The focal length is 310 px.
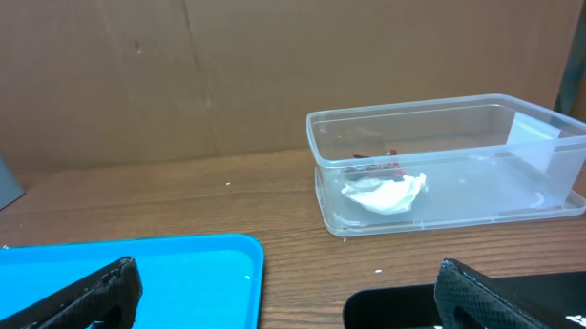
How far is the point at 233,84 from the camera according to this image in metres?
0.576

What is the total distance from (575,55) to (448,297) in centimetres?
69.3

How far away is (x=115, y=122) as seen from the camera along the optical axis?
611 mm

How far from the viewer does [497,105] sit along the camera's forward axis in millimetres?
484

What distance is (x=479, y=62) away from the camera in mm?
558

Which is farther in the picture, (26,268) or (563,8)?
(563,8)

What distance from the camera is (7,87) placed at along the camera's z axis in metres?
0.577

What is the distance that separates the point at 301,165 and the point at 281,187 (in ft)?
0.267

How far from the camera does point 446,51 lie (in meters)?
0.548

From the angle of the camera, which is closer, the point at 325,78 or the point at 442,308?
the point at 442,308

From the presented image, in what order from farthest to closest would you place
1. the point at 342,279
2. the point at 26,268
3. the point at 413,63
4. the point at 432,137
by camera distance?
the point at 413,63 > the point at 432,137 > the point at 26,268 > the point at 342,279

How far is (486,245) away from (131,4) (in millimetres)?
626

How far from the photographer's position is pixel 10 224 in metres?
0.483

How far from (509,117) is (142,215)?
58.1cm

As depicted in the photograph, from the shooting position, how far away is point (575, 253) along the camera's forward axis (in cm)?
32.8

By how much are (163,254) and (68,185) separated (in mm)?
356

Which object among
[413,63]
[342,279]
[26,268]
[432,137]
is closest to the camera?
[342,279]

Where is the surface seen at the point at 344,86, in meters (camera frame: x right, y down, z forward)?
(0.095, -0.146, 0.578)

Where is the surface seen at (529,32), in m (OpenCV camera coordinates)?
(0.407, -0.227, 0.535)

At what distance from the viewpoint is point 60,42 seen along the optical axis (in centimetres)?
53.5

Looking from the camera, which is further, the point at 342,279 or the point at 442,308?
the point at 342,279

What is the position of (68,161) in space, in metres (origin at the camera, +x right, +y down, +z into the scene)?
(-0.489, -0.006, 0.657)

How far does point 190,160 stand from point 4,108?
0.379 metres
